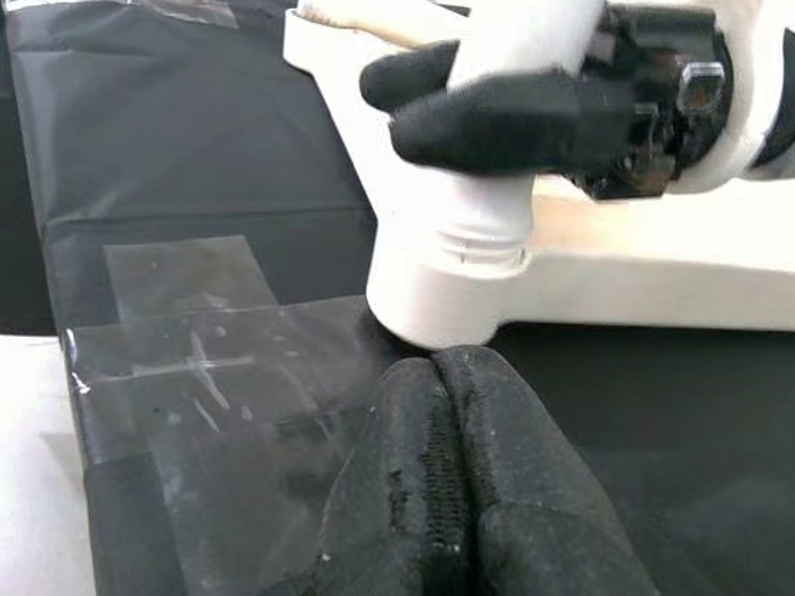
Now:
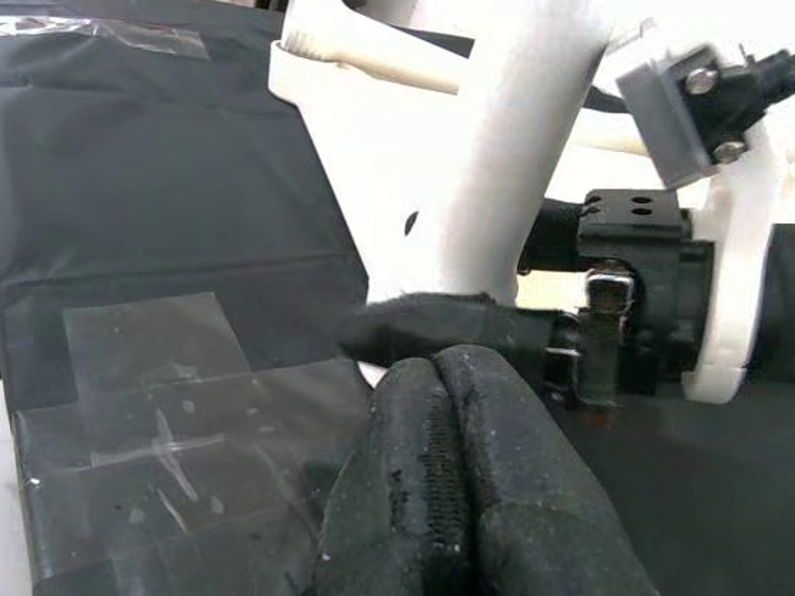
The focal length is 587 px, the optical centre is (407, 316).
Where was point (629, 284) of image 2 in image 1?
moved
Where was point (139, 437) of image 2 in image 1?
[176, 355]
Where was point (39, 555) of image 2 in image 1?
[89, 444]
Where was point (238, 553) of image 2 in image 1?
[266, 453]
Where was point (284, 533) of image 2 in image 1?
[307, 440]
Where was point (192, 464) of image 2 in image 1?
[224, 379]
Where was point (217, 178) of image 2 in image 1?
[245, 136]
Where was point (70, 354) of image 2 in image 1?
[112, 284]
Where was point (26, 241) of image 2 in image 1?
[70, 186]
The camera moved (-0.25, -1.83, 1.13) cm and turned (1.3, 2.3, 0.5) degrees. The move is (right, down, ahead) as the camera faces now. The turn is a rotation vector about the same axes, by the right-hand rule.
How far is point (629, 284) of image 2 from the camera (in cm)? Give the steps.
In image 1: it moved, so can't triangulate
Depth ≈ 15.4 cm
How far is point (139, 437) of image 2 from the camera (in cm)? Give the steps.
In image 1: (176, 355)
Lens distortion: small
Without the rotation = (176, 355) rotated by (-1.3, -2.3, -0.5) degrees = (148, 371)
Parallax in y = 371 − 437 = -66 px
Pixels from centre = 371 − 316 = 55 px
Depth = (focal length × move down − pixels from centre × move ahead) / parallax = (587 × (-1.83) − 55 × 1.13) / (-66) = (-1074.21 − 62.15) / (-66) = -1136.36 / (-66) = 17.2 cm
